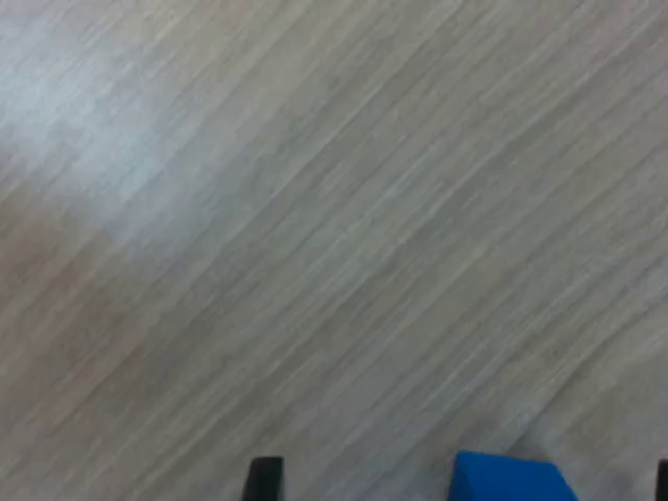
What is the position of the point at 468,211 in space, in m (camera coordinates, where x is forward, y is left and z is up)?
(0.151, -0.032, 0.010)

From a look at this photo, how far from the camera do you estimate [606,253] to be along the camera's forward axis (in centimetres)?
15.4

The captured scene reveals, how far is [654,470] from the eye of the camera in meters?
0.165

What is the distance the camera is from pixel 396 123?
14.7 cm

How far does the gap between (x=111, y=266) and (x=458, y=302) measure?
0.084 metres

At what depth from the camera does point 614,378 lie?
0.524ft

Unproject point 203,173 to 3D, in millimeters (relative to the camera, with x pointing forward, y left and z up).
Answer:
(149, 30, 18)

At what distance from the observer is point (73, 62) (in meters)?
0.144

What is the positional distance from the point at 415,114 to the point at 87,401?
10.6cm

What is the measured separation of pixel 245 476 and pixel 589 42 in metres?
0.132

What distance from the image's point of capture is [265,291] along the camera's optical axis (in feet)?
0.506

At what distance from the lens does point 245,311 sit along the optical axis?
0.155 meters

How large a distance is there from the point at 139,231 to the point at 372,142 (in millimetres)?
59

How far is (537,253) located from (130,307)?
0.323 ft

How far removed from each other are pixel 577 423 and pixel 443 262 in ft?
0.177

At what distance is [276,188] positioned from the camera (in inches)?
5.89

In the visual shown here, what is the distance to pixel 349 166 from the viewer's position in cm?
14.9

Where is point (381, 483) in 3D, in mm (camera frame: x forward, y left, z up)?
(164, -12, -59)
